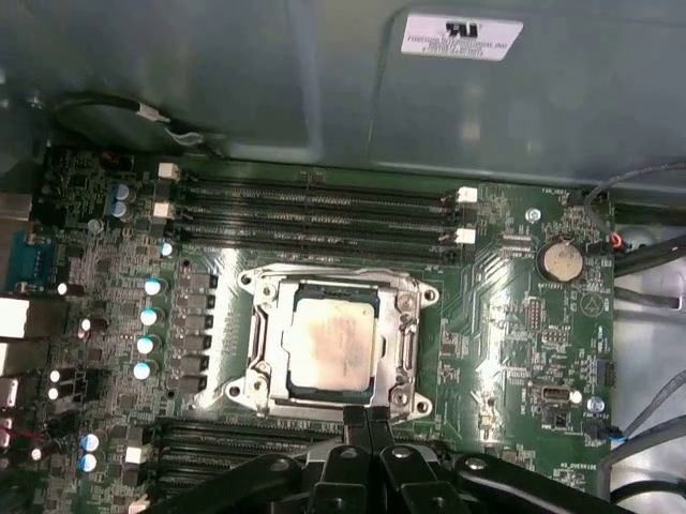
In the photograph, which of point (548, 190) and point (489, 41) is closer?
point (489, 41)

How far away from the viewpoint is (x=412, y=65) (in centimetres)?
13.1

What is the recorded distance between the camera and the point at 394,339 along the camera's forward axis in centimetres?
20.9

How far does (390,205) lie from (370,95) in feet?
0.252

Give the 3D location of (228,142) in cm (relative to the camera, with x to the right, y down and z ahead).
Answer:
(-5.7, -6.0, 21.6)

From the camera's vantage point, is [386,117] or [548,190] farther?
[548,190]

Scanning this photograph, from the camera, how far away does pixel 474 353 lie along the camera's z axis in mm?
215

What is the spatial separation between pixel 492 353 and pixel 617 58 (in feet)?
0.471

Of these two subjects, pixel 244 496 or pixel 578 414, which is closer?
pixel 244 496

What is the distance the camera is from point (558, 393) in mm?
202

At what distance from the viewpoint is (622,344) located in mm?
230

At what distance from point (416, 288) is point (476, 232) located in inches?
1.74

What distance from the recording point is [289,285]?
0.212 metres

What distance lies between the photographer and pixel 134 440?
19.2 cm

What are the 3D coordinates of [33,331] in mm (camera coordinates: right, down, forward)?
(-140, 32, 193)

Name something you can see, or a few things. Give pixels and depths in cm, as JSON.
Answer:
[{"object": "coin battery", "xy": [557, 258], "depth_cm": 21.4}, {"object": "cpu cover", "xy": [269, 335], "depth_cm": 21.0}]

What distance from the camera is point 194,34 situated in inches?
5.01

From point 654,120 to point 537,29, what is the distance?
0.072m
